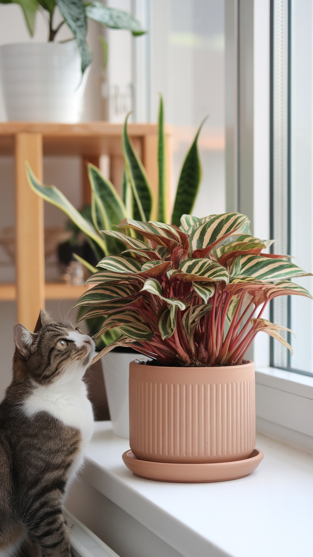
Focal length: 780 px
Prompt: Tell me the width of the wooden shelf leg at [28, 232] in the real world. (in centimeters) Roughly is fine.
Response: 5 cm

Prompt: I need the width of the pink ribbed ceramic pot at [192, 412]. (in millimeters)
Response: 159 mm

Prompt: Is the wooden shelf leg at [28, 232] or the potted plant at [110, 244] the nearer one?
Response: the potted plant

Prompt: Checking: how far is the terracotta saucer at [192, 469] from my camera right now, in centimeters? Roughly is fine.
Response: 99 cm

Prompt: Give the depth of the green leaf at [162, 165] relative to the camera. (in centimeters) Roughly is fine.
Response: 125 cm

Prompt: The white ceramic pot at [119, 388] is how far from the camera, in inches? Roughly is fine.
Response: 47 in

